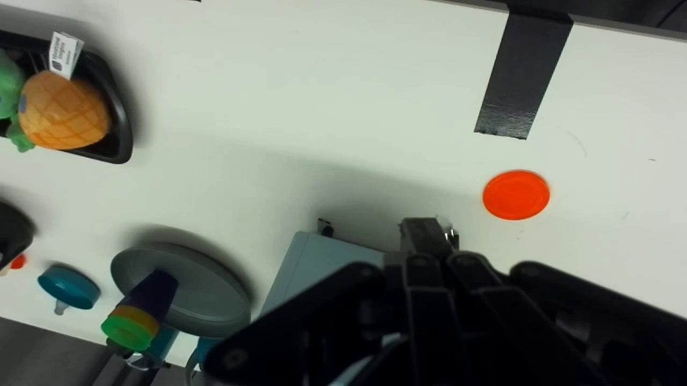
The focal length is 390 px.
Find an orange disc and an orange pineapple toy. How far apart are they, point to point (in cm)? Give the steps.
Orange disc: at (516, 195), depth ≈ 42.8 cm
Orange pineapple toy: at (67, 112), depth ≈ 40.6 cm
Offset across the image ≈ 48.0 cm
Depth offset = 42.8 - 40.6 = 2.2 cm
Straight-line distance = √(offset across the image² + depth offset²) = √(48.0² + 2.2²) = 48.1 cm
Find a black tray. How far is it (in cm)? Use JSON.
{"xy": [122, 139], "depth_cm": 46.3}
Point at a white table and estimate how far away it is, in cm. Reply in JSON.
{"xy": [333, 91], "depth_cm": 39.6}
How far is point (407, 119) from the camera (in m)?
0.398
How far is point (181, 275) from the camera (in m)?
0.677
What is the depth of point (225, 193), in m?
0.526
